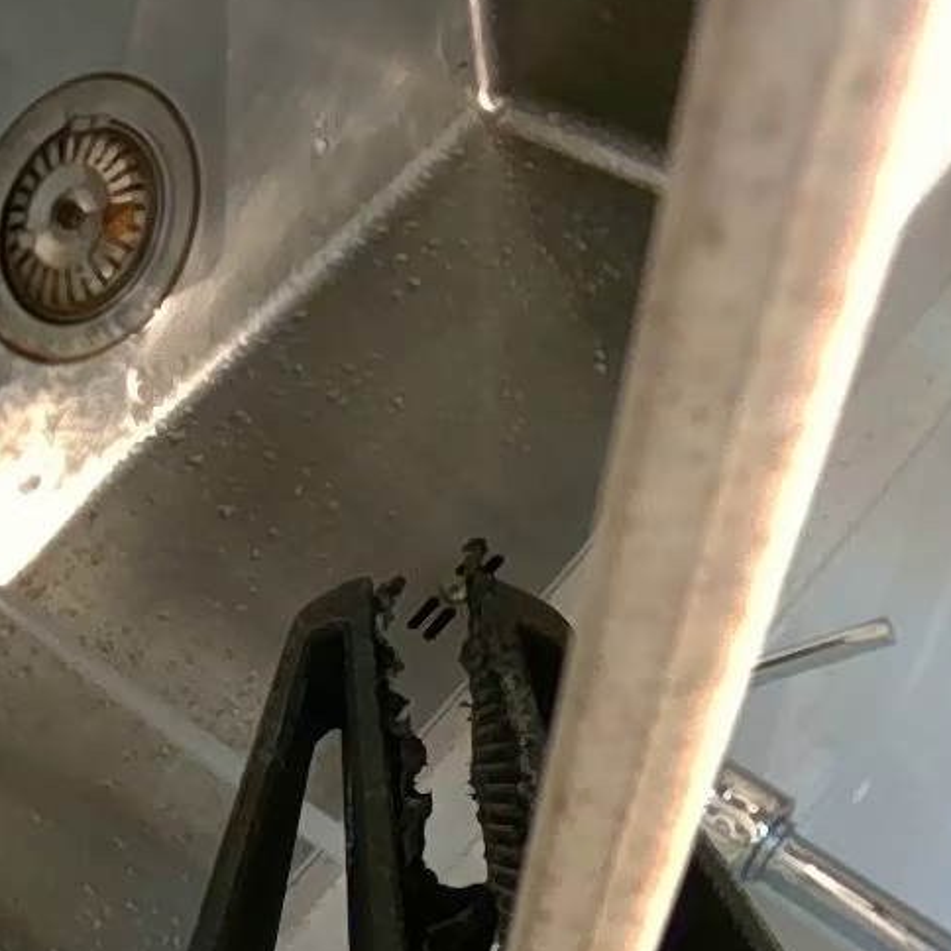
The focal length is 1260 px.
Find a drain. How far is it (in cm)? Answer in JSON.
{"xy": [87, 177], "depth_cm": 51.0}
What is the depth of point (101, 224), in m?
0.527
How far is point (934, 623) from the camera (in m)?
0.590
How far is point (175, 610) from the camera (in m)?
0.545
